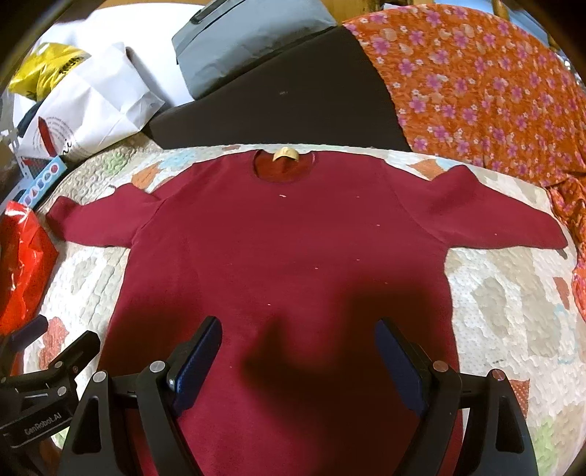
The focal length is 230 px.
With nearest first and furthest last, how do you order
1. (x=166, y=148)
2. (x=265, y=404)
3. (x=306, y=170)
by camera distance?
(x=265, y=404) < (x=306, y=170) < (x=166, y=148)

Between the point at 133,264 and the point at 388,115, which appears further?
the point at 388,115

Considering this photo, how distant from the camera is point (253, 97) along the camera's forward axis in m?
0.36

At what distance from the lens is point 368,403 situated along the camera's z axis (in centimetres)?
13.0

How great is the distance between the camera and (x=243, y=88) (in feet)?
1.14

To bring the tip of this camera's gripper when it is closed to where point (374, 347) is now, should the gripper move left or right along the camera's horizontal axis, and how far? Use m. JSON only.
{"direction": "right", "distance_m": 0.059}

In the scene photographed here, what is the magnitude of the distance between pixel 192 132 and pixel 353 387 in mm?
567

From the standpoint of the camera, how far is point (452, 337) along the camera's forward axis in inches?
5.80

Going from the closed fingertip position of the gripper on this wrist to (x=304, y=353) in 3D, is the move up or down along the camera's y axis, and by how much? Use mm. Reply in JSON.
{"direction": "down", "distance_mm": 34}

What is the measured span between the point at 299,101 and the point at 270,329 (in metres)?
0.39

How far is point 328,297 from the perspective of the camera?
18.5 centimetres

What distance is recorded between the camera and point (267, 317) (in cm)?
18.0

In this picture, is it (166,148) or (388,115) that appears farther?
(166,148)

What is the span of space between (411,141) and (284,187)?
0.28 m

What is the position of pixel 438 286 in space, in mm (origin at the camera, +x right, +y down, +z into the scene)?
(131, 26, 176)

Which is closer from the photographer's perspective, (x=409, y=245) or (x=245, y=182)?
(x=409, y=245)

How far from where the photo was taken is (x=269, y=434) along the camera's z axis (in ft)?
0.41

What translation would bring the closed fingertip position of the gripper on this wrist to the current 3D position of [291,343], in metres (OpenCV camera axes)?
(-0.004, 0.028, 0.035)

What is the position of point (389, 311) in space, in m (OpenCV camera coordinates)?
(0.078, 0.043, 0.170)

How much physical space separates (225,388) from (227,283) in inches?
3.74

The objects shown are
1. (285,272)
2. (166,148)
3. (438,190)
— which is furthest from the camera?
(166,148)

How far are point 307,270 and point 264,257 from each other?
0.04 metres

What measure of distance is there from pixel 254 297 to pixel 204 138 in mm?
433

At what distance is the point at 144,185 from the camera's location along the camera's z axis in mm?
349

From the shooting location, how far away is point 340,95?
1.048 feet

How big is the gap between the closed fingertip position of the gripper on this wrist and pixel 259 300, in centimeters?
6.8

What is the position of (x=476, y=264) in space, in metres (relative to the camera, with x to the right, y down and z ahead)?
(0.208, 0.006, 0.197)
